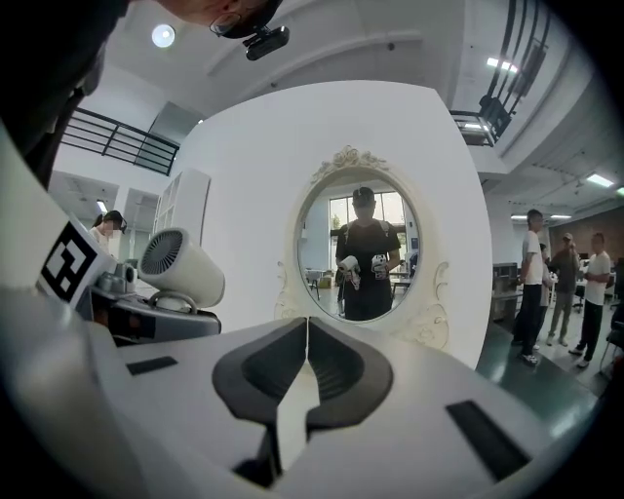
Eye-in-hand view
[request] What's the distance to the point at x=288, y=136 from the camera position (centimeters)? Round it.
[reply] 69 cm
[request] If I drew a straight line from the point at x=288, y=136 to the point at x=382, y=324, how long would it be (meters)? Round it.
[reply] 0.96 m
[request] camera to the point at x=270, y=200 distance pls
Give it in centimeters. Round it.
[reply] 69 cm
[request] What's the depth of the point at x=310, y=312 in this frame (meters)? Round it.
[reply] 0.53 m
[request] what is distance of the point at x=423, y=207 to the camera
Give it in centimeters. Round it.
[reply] 39 cm
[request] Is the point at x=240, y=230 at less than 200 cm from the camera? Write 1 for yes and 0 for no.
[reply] 1
